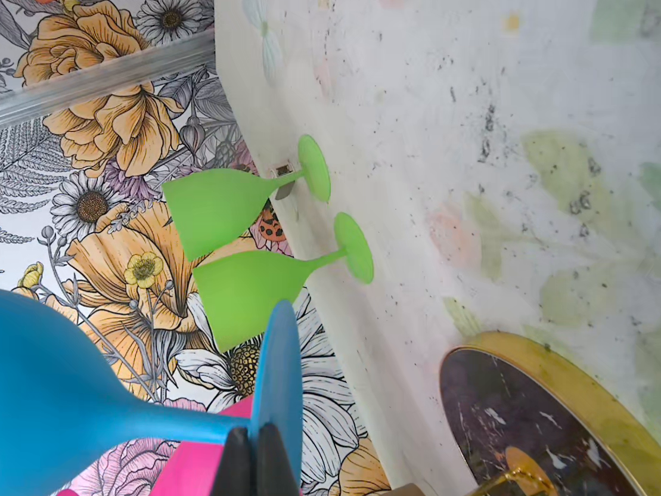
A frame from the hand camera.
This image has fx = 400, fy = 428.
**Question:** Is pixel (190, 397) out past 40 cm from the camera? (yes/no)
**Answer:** Yes

